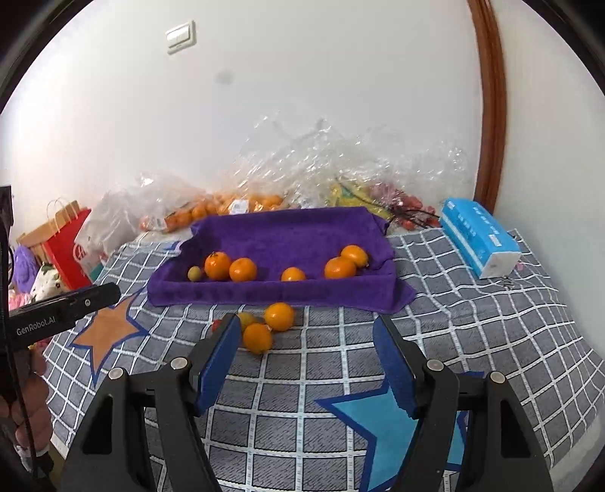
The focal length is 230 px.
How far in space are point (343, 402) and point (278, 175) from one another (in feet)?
1.49

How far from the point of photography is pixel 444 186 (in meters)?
0.52

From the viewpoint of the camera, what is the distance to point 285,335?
0.26 m

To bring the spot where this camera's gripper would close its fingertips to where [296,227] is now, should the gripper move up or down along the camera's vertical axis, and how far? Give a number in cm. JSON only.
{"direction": "up", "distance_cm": 9.4}

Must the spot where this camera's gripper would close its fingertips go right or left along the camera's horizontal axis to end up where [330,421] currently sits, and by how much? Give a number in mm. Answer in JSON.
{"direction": "right", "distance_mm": 20}

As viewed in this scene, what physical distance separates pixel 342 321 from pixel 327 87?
489 mm

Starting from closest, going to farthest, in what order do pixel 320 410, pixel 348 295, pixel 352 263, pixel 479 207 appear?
1. pixel 320 410
2. pixel 348 295
3. pixel 352 263
4. pixel 479 207

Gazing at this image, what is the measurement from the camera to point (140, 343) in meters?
0.24

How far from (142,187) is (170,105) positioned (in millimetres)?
255

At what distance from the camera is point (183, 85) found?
1.344ft

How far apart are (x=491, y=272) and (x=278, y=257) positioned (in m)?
0.35

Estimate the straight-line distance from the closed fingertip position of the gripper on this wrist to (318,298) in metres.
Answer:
0.16

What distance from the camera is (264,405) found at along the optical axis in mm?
185

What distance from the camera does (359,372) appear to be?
211mm

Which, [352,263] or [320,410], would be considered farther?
[352,263]

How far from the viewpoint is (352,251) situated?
328mm

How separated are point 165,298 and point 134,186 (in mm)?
284

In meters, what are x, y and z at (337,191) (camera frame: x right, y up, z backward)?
(0.062, 0.135, -0.463)

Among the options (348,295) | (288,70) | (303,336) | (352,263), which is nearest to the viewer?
(303,336)

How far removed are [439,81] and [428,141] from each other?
17.3cm

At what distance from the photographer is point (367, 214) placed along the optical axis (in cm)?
41.5

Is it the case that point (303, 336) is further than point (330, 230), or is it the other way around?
point (330, 230)

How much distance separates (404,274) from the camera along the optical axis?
32.0 centimetres

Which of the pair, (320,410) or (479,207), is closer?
(320,410)

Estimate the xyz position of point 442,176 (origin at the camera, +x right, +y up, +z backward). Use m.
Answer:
(0.356, 0.211, -0.511)

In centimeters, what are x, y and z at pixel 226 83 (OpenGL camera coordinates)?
(-19.2, 41.6, -41.9)

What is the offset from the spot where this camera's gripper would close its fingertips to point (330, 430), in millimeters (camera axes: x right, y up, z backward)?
(19, -113, -32)
